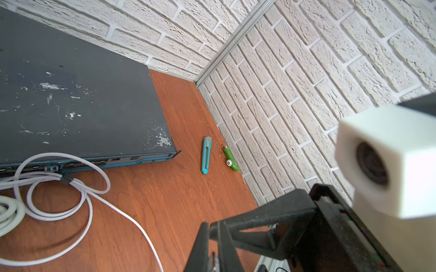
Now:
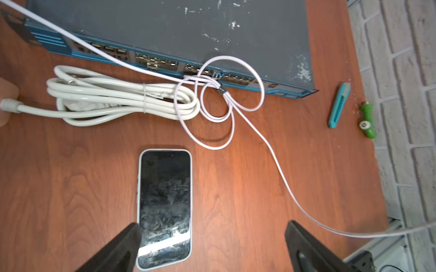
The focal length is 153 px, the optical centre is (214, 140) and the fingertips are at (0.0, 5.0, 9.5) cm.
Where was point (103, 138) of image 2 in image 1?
out of view
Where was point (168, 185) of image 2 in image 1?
out of view
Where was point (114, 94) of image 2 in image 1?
out of view
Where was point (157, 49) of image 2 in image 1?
out of view
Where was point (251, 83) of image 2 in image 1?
[109, 161]
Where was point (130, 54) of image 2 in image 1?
out of view
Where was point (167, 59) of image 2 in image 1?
out of view
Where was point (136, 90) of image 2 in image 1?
out of view
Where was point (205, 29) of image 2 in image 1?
[27, 126]
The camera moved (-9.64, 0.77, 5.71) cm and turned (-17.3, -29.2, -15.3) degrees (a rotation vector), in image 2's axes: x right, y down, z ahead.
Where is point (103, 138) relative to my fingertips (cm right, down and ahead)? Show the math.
In image 1: out of view, so can't triangulate
Depth by eye: about 20.5 cm
Right of the camera = (x - centre x) * depth / focal length = (103 - 214) * 20.5 / 153 = -14.9 cm
Down from the camera = (y - centre y) * depth / focal length = (138 - 140) * 20.5 / 153 = -0.3 cm
Offset = (right, down, depth) - fingertips = (-14.9, -0.3, 20.5) - (0.0, 5.0, 9.5) = (-14.9, -5.3, 11.0) cm
Between the fingers? no
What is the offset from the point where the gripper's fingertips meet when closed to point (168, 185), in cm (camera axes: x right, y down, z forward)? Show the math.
In image 1: out of view, so can't triangulate
Depth by eye: about 22.0 cm
Right of the camera: about -6.7 cm
Down from the camera: about 6.0 cm
Offset = (right, down, depth) - fingertips = (-6.7, 6.0, 22.0) - (0.0, 5.0, 9.5) = (-6.7, 1.0, 12.5) cm
Between the fingers? no
